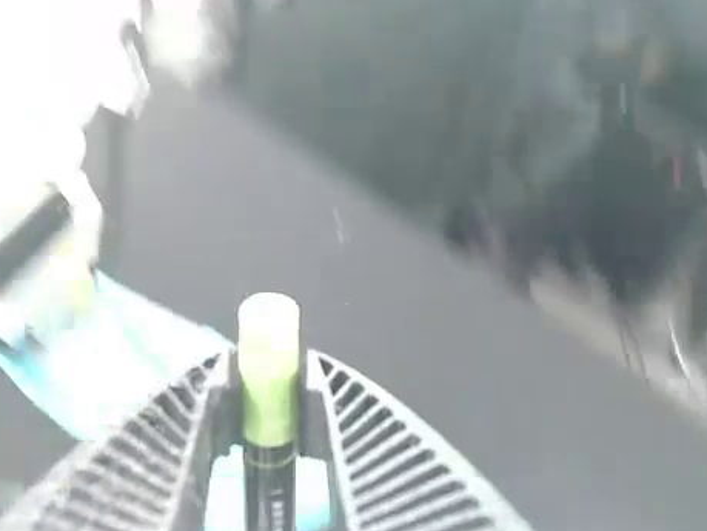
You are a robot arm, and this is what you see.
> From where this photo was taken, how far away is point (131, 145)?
0.553 metres.
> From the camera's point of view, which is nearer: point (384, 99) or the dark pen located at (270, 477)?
The dark pen located at (270, 477).
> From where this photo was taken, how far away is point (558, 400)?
0.469 metres.
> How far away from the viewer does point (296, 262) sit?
0.501 metres.
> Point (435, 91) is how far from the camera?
0.767 metres.
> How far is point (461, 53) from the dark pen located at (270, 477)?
0.661 metres.
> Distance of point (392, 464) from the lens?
0.099 metres.
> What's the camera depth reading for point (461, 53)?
0.728 metres.
